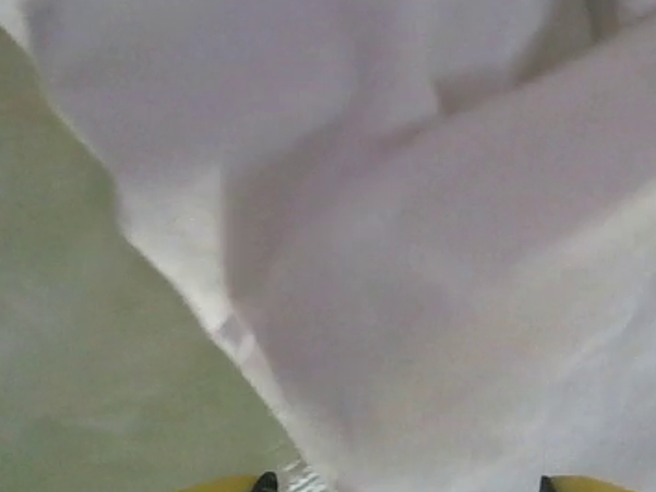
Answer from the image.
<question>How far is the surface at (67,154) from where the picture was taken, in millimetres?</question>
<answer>142</answer>
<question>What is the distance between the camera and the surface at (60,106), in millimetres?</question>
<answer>138</answer>
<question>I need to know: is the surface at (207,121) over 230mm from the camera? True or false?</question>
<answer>false</answer>
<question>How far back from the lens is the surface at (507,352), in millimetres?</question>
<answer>152</answer>
